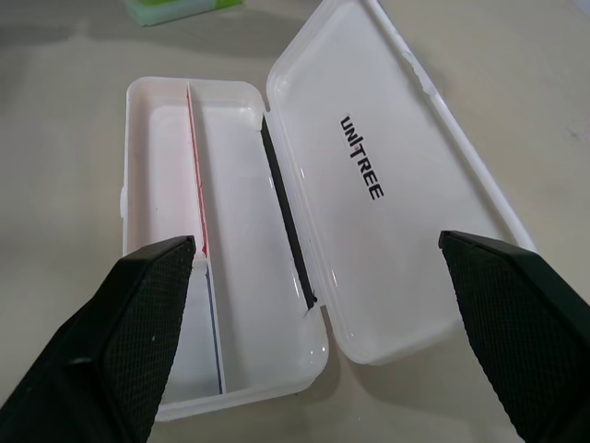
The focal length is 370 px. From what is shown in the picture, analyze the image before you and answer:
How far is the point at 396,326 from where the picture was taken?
12.2 cm

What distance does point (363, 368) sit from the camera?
149 millimetres

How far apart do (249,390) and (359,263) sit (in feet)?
0.200

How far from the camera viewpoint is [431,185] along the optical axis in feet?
0.409

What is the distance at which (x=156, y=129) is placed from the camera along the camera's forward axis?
0.201 m

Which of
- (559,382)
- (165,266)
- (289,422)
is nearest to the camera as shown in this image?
(559,382)

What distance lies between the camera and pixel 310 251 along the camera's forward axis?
0.159 meters

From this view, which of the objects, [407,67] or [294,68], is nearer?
[407,67]

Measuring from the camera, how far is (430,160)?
0.417 feet

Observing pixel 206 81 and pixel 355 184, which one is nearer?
pixel 355 184

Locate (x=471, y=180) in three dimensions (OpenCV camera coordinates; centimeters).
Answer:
(5.7, -1.3, 11.3)

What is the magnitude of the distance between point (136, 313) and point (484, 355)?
7.4 centimetres

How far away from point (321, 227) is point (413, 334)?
0.063 m

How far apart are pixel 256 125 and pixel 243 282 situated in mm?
102

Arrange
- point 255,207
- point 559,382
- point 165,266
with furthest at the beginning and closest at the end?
1. point 255,207
2. point 165,266
3. point 559,382

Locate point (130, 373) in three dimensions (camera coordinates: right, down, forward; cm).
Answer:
(-2.7, 2.6, 6.2)

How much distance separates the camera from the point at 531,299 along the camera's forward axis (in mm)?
66

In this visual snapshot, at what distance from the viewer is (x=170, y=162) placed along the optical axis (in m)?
0.190

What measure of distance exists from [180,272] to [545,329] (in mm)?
78

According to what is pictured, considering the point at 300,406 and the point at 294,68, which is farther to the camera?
the point at 294,68

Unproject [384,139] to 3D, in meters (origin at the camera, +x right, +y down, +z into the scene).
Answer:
(0.038, -0.033, 0.145)

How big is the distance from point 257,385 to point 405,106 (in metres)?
0.120

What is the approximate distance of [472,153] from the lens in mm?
114
